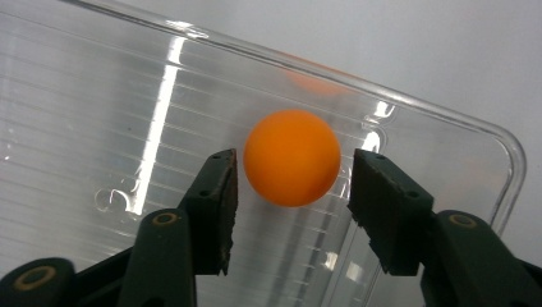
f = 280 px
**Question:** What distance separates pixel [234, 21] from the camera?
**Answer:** 0.137 meters.

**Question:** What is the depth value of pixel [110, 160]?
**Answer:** 0.146 meters.

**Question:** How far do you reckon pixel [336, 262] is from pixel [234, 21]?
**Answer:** 0.140 meters.

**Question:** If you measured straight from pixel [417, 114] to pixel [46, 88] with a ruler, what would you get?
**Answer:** 0.191 meters.

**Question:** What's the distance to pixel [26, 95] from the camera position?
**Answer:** 0.140 meters.

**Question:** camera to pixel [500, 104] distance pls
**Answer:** 0.143 meters.

